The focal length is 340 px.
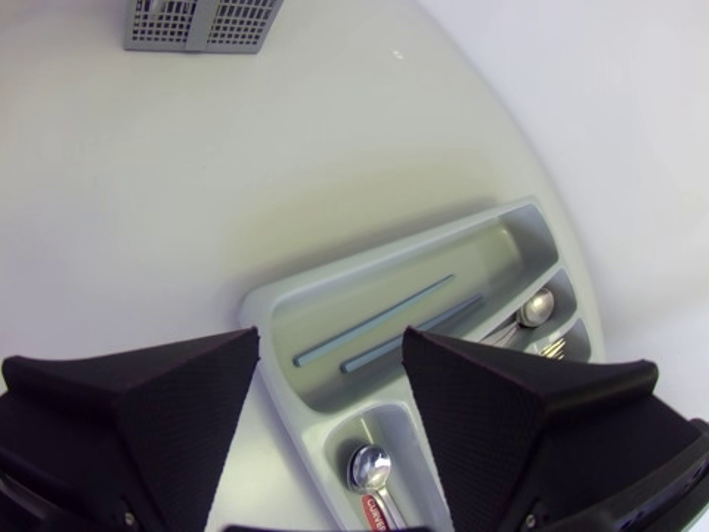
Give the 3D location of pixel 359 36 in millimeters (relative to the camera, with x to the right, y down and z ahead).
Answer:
(12, -332, 405)

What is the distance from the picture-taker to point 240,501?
0.527 ft

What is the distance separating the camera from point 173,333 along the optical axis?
0.583 feet

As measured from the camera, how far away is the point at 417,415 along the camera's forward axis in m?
0.20

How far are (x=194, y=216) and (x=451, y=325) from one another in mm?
222

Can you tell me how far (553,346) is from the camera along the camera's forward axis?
0.35 meters

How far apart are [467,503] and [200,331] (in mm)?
173

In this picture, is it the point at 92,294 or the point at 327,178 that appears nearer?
the point at 92,294

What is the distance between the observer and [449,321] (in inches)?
11.29

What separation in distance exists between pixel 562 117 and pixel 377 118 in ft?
1.44

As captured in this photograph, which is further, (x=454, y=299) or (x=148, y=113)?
(x=454, y=299)

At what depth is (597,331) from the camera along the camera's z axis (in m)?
0.49

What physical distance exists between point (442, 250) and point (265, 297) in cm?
19.3

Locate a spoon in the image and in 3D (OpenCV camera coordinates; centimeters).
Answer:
(371,472), at (1.3, 14.0, 19.7)

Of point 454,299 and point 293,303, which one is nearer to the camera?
point 293,303

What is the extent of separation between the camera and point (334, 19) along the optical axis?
391 millimetres

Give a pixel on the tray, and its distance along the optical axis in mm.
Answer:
[269, 302], 182 mm

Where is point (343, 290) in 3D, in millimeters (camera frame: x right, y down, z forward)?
(-8, 18, 244)

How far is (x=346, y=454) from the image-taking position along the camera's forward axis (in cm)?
20.3
